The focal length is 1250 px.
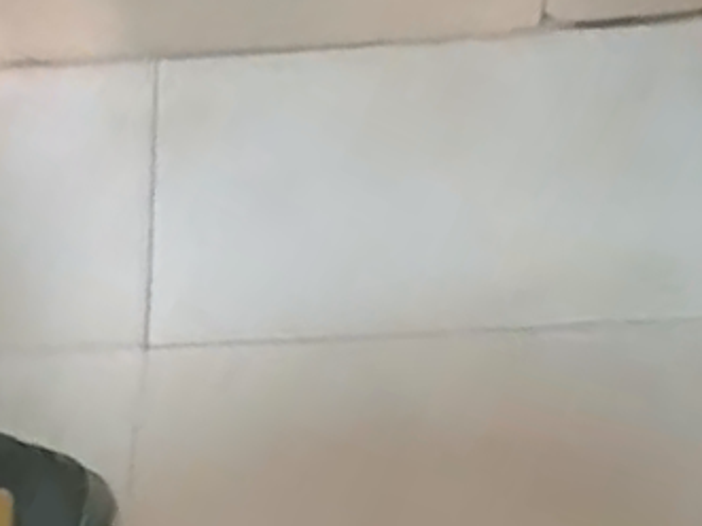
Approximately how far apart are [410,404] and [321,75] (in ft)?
0.91

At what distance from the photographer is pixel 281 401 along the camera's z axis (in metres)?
0.61

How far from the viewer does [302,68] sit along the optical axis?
79.9cm

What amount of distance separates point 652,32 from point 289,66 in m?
0.23

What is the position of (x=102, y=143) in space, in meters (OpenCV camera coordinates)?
(-0.156, -0.074, 0.781)

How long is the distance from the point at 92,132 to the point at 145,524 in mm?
306

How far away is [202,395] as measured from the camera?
24.14 inches

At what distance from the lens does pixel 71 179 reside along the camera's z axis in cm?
76.9

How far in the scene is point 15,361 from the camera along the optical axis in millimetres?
630

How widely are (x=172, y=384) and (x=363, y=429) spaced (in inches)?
3.88

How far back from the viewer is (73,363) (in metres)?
0.63

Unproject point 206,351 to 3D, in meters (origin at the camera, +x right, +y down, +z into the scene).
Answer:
(-0.074, 0.045, 0.632)

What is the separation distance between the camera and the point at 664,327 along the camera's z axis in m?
0.64

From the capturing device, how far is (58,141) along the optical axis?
78.4cm

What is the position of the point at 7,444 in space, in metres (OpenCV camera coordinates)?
(-0.151, 0.079, 0.535)

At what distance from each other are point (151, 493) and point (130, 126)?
11.36 inches

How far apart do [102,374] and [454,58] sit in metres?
0.33

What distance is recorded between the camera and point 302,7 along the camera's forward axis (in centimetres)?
80.1
